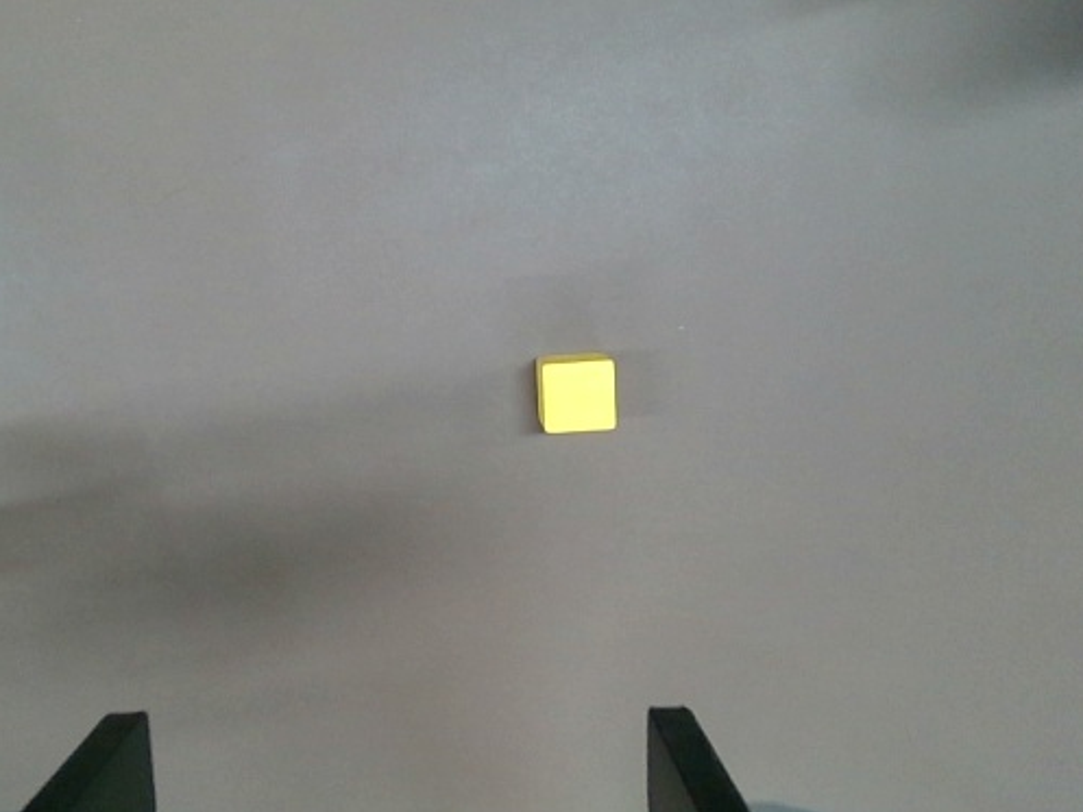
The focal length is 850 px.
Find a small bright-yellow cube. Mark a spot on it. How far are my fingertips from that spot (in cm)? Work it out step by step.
Where the fingertips would meet: at (400, 726), depth ≈ 16.4 cm
Small bright-yellow cube: at (574, 384), depth ≈ 58.5 cm
Forward = object depth − fingertip depth = 58.5 − 16.4 = 42.1 cm
Right of the fingertips ≈ 9.2 cm
Down from the fingertips ≈ -8.4 cm
Total distance = √(forward² + right² + down²) = √(42.1² + 9.2² + (-8.4)²) = 43.9 cm
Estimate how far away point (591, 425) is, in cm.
58.9
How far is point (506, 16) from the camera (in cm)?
58.3
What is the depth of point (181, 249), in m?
0.617
